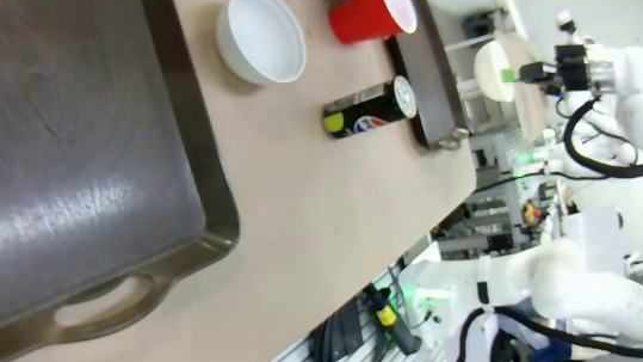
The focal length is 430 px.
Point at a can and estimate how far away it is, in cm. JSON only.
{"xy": [384, 103], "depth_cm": 48.3}
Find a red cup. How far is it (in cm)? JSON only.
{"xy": [379, 12], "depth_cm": 53.6}
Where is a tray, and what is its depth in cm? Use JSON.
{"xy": [54, 173], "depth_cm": 29.5}
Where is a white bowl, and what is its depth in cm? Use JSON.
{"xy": [260, 37], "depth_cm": 46.9}
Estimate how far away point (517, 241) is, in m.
2.316
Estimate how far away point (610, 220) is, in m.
1.987
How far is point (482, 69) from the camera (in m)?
0.693
